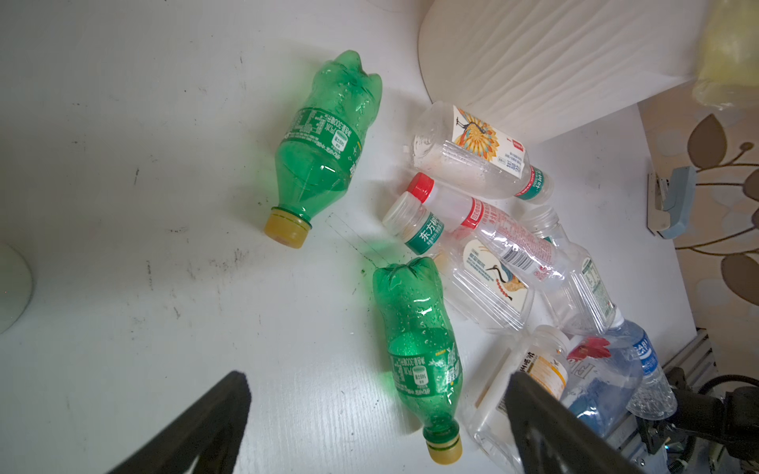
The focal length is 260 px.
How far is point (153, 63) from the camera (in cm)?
20.5
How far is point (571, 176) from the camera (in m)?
0.457
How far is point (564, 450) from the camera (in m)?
0.066
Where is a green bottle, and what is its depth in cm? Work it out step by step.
Position in the image: (322, 143)
Endpoints: (282, 244), (358, 54)
Size in the image = sqrt((358 - 282)^2 + (244 - 54)^2) = 205 px
Physical size ≈ 16.2 cm
Distance = focal length * physical size / size in the image = 260 * 16.2 / 205 = 20.5 cm
